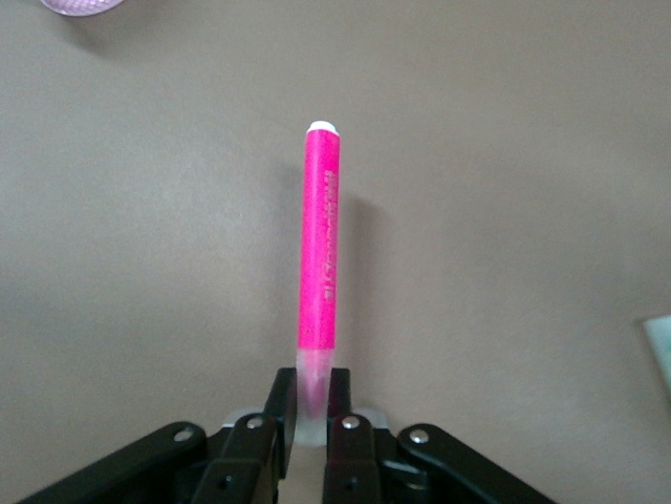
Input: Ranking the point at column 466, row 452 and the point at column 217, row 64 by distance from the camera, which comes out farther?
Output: The point at column 217, row 64
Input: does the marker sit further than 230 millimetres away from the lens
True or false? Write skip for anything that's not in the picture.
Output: False
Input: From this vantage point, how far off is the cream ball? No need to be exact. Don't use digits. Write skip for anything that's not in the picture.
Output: skip
